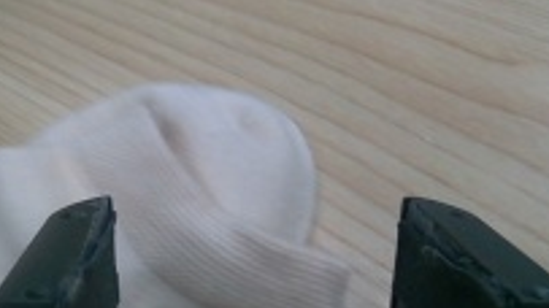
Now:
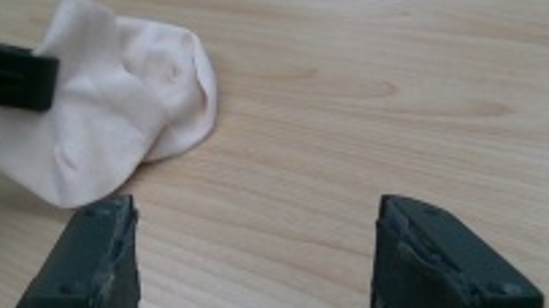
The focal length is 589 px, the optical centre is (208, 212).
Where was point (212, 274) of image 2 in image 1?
[221, 45]
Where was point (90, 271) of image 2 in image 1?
on the gripper
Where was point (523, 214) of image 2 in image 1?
out of view
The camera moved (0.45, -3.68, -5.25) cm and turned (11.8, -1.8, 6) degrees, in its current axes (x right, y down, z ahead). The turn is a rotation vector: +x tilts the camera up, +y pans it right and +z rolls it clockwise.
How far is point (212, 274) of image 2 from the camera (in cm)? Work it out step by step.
Same point in image 1: (221, 45)
Lens distortion: small
With the camera's turn undone = (221, 45) rotated by (-11.8, 1.8, -6) degrees = (228, 169)
Shift in y = 169 − 274 = -105 px
Pixels from centre = 169 − 212 = -43 px
Depth = (focal length × move down − pixels from centre × move ahead) ÷ shift = (589 × (-3.68) − (-43) × (-5.25)) ÷ (-105) = (-2167.52 − 225.75) ÷ (-105) = -2393.27 ÷ (-105) = 22.8 cm
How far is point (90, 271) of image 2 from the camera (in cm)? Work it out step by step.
Same point in image 1: it moves with the camera, so can't triangulate
Depth ≈ 7.8 cm
